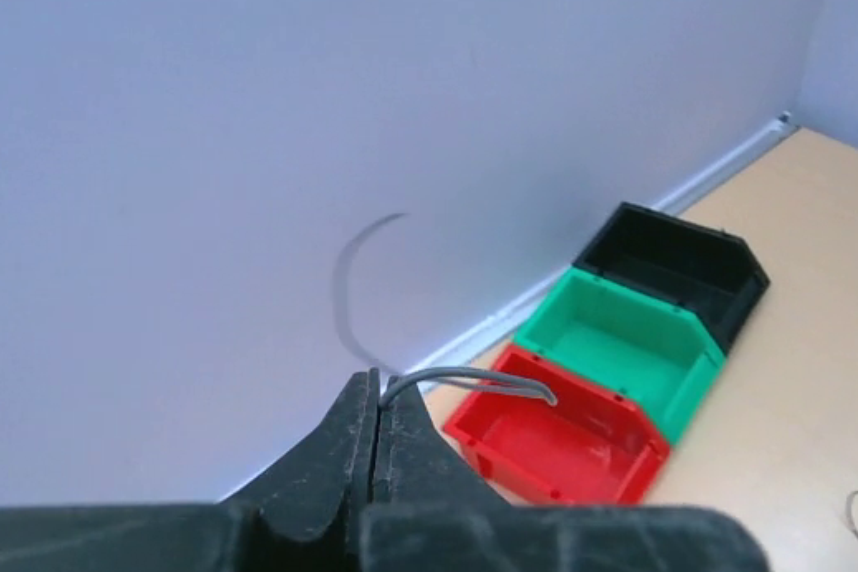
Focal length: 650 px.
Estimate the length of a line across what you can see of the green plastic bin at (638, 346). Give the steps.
Actual size ~ 18.4 cm
Edges: (550, 292), (705, 394)
Apparent size = sqrt((705 - 550)**2 + (394 - 292)**2) = 186 px
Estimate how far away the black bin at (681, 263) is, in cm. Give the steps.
Actual size ~ 18.1 cm
Edges: (607, 223), (754, 307)
Apparent size = sqrt((754 - 607)**2 + (307 - 223)**2) = 169 px
Distance from the camera = focal length * actual size / apparent size = 650 * 18.1 / 169 = 69.6 cm
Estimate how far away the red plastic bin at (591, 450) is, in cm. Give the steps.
Actual size ~ 18.0 cm
Edges: (473, 394), (647, 487)
Apparent size = sqrt((647 - 473)**2 + (487 - 394)**2) = 197 px
Distance from the camera = focal length * actual size / apparent size = 650 * 18.0 / 197 = 59.4 cm
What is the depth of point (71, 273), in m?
0.46
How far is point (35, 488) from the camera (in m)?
0.55
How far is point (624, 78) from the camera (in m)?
0.68
